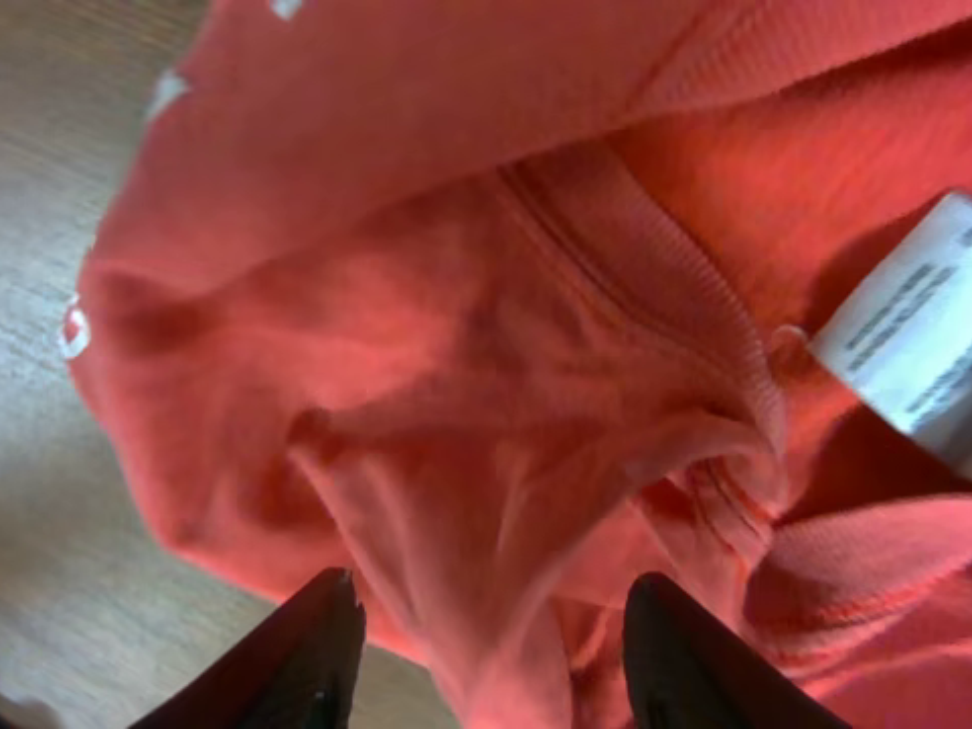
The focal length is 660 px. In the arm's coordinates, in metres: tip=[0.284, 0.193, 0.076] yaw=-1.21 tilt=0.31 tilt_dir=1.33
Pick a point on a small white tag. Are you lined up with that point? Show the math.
Small white tag: pixel (966, 345)
Going straight down, the gripper lands at: (523, 528)
Gap right in the image ≈ 0.069 m
Gap up in the image ≈ 0.034 m
Image right, in the arm's axes = (cos(yaw), sin(yaw)) = (cos(-1.21), sin(-1.21)) = (0.353, -0.936)
Image up, in the arm's axes = (-sin(yaw), cos(yaw)) = (0.936, 0.353)
Move = gap right × image right + gap up × image up = 0.069 × (0.353, -0.936) + 0.034 × (0.936, 0.353) = (0.056, -0.053) m
Goal = tip + move = (0.284, 0.193) + (0.056, -0.053) = (0.340, 0.140) m
Length of the move = √(0.056² + (-0.053)²) = 0.077 m
Lined up (within 0.02 m)? 0.077 ≥ 0.02, so no
